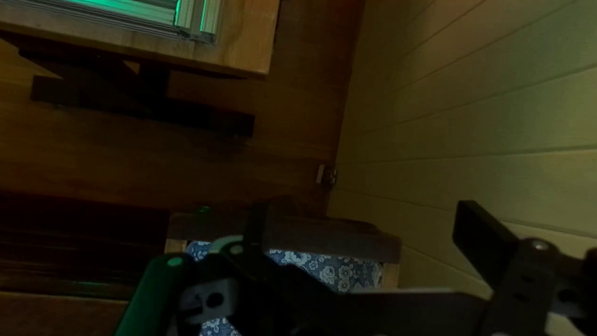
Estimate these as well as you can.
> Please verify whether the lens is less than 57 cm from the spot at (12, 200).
No
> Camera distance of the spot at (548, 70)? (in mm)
405 mm
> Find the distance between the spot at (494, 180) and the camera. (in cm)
45.4 cm
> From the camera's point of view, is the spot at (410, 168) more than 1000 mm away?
No
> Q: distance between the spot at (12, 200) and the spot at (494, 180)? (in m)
1.005 m
